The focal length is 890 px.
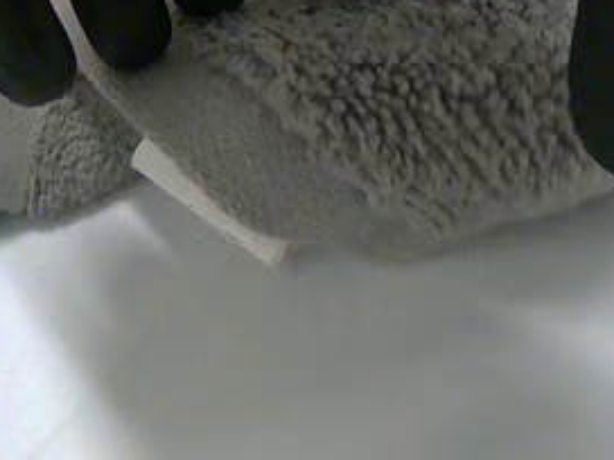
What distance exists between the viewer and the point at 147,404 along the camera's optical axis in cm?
16.2

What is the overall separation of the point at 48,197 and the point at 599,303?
0.131 m

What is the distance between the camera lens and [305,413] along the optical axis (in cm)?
14.5

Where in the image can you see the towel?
(411,80)

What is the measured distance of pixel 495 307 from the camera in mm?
141

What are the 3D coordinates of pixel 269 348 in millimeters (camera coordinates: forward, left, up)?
(157, 6, -20)

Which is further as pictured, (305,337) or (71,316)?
(71,316)

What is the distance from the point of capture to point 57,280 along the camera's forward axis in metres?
0.196

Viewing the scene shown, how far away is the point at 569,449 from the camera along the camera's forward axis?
0.123m

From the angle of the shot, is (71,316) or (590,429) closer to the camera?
(590,429)

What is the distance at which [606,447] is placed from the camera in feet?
0.398

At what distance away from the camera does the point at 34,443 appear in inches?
6.62

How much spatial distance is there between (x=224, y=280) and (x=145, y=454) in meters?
0.035

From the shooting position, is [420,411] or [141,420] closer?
[420,411]

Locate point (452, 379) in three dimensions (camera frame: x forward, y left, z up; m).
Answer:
(0.137, -0.022, -0.022)

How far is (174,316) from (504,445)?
2.78 inches

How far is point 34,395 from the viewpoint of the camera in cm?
17.6

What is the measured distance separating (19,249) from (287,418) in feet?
0.312
